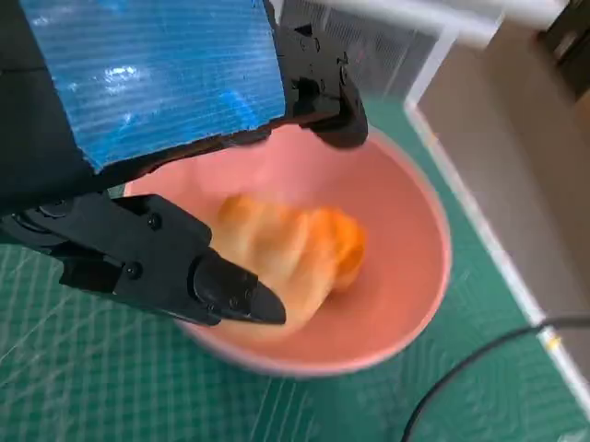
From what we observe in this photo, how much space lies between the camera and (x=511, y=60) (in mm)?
2490

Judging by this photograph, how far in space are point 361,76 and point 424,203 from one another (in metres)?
1.211

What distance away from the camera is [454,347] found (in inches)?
11.49

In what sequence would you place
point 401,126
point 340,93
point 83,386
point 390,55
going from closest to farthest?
point 340,93 < point 83,386 < point 401,126 < point 390,55

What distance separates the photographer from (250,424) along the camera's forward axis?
226 mm

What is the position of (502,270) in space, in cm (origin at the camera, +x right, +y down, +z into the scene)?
(20.8, 4.7, 35.7)

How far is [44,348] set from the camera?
0.739 feet

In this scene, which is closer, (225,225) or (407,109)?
(225,225)

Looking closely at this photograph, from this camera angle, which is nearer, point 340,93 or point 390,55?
point 340,93

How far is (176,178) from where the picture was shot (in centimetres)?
23.0

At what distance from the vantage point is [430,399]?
0.244 metres

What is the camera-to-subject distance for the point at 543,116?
212.2 centimetres

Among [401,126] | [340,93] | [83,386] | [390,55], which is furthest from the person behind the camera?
[390,55]

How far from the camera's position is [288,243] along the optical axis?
0.226 metres

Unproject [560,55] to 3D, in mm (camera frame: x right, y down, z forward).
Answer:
(1747, -1099, 2343)

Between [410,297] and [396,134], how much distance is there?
0.969 feet

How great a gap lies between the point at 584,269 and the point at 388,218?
164.4 centimetres

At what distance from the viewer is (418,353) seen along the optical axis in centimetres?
28.2

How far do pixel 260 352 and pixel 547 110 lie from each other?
8.687 feet

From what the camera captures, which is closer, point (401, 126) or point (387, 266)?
point (387, 266)

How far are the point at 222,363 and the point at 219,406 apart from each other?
27 millimetres

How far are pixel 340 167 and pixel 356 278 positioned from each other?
0.291 feet

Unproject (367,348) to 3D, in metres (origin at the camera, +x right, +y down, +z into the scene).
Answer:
(0.037, 0.063, 0.182)
